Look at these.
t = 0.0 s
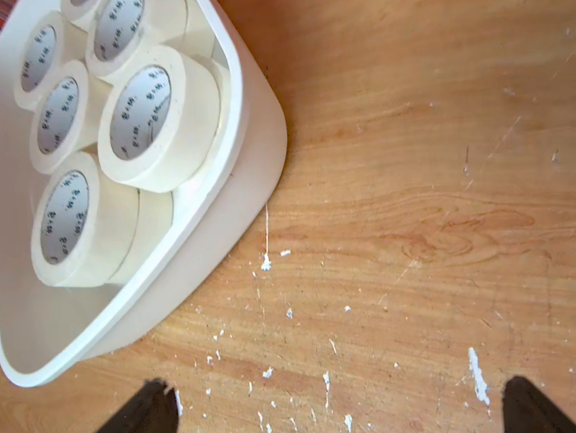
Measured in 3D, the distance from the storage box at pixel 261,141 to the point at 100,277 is 180 mm.
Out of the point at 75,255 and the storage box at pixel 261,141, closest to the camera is the storage box at pixel 261,141.
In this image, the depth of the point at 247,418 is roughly 317 mm.
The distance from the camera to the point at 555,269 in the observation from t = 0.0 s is 204 mm.
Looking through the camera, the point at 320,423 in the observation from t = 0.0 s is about 280 mm away.
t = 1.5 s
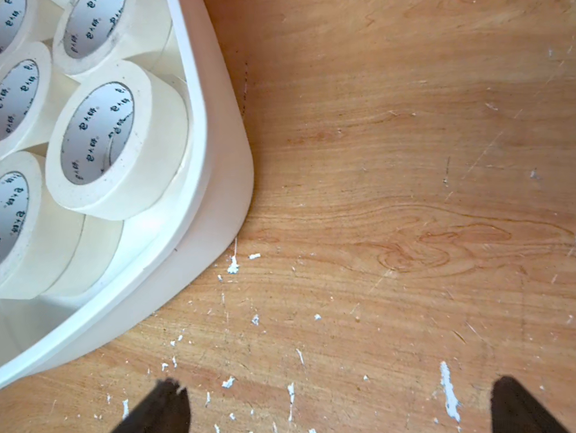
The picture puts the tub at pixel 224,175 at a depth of 252 mm.
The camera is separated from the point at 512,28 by 237 mm.
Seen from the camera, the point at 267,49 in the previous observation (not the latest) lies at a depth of 373 mm.
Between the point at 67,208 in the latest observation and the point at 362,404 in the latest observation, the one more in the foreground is the point at 362,404 in the latest observation.
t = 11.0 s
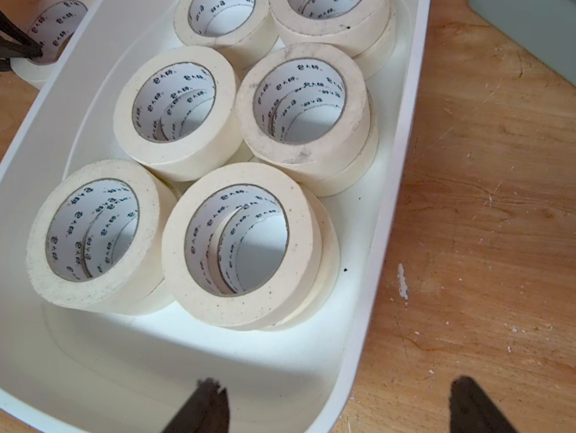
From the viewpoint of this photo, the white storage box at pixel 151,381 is 349 mm away.
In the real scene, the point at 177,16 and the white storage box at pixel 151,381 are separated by 353 mm, point to point.
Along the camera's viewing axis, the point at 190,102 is 431 mm out.
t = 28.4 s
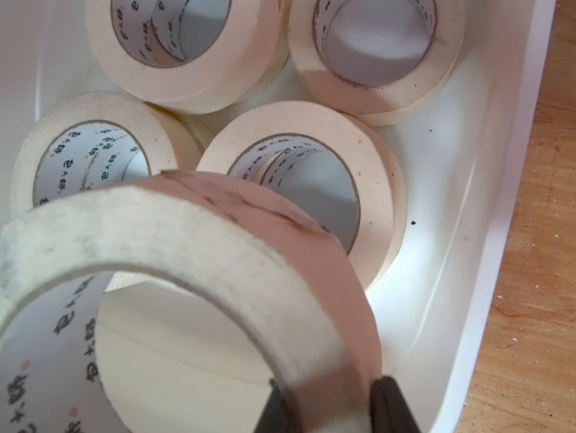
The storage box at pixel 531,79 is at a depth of 167 mm.
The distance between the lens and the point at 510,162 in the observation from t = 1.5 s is 224 mm.
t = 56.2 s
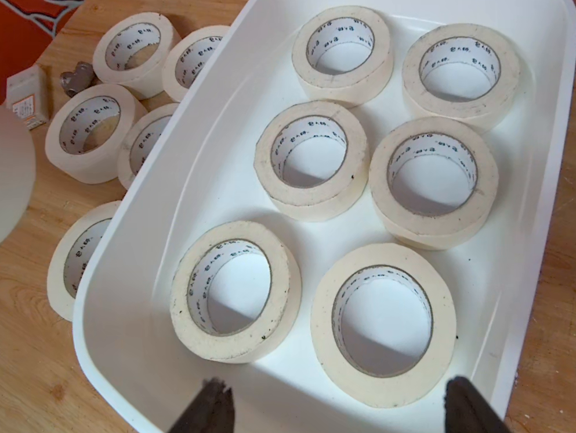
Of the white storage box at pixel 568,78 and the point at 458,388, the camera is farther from the white storage box at pixel 568,78.
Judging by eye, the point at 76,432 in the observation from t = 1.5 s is 371 mm from the camera.
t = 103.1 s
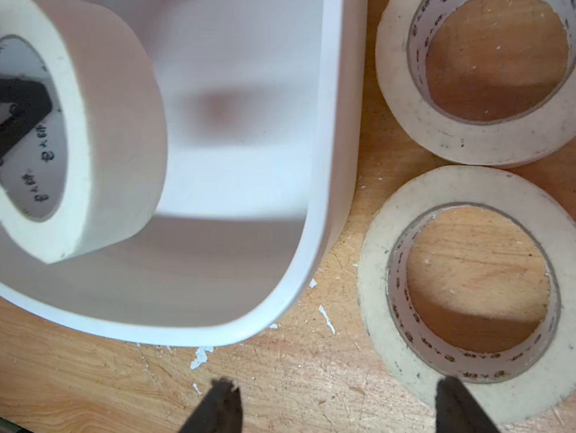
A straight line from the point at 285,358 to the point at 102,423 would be 209 mm long.
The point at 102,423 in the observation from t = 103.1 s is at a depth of 391 mm.
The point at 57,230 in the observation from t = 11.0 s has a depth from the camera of 352 mm.
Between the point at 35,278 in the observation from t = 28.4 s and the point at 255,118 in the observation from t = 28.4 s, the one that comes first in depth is the point at 35,278 in the observation from t = 28.4 s.
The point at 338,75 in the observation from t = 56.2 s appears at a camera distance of 445 mm.
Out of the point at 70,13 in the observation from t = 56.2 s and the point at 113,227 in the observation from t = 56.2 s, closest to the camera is the point at 113,227 in the observation from t = 56.2 s.
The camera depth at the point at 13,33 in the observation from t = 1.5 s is 405 mm.
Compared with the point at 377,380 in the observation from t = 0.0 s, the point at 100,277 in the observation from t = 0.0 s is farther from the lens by 93 mm.
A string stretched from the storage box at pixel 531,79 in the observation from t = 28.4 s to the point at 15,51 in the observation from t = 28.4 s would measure 331 mm.
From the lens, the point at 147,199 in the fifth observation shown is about 380 mm away.
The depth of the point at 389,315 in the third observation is 324 mm.
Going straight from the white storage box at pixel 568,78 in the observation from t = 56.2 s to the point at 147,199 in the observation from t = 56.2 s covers 376 mm.
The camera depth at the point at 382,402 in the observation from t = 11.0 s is 307 mm.
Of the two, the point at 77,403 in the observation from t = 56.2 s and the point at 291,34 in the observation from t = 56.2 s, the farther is the point at 291,34 in the observation from t = 56.2 s.
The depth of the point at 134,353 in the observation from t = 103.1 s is 368 mm.
